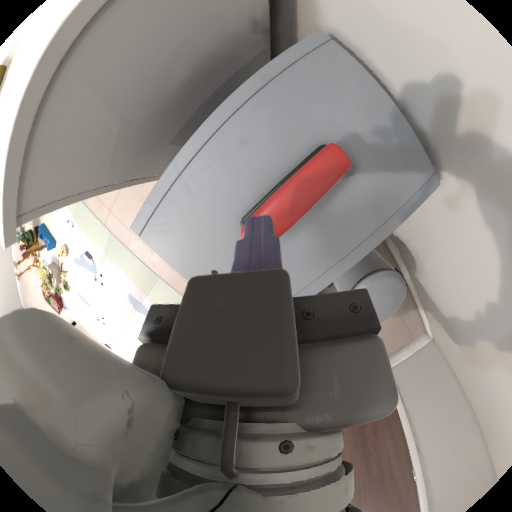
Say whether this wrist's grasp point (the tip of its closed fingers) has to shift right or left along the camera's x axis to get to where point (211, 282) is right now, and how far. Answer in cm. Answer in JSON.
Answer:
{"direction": "left", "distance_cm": 1.7}

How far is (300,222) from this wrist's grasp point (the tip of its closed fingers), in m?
0.10

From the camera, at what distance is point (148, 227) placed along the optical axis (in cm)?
26.2

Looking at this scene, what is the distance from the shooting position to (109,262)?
1.05 m

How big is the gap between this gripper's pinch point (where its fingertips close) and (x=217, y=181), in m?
0.11

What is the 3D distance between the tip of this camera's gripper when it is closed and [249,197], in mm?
95

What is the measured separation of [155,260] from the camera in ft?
3.33

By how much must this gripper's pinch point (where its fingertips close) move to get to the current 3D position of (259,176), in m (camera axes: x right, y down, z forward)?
(0.000, -0.075, 0.067)

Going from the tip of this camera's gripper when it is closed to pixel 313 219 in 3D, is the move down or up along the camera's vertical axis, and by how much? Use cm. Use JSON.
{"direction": "up", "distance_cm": 2.6}

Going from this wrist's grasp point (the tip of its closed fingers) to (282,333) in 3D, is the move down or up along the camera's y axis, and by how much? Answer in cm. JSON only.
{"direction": "down", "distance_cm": 3.7}

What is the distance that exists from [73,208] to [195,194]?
52.30 inches

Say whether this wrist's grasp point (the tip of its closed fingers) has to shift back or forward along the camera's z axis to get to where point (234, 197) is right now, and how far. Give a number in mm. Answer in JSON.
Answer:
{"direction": "forward", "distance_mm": 80}

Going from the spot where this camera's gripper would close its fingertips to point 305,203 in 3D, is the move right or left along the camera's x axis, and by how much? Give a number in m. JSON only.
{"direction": "right", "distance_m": 0.043}

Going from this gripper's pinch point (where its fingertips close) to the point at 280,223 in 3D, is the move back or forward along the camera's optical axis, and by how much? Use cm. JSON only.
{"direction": "forward", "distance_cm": 3.1}

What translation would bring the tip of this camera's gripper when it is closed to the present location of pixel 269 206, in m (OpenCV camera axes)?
(0.009, -0.026, 0.026)

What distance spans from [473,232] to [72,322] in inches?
109.23

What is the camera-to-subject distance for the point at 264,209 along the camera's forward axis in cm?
18.5

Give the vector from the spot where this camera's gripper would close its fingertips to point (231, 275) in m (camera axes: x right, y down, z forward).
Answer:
(-0.011, 0.026, -0.100)

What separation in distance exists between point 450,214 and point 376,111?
242 millimetres

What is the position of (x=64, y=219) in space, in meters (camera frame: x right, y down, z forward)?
(-1.366, -0.260, 0.937)
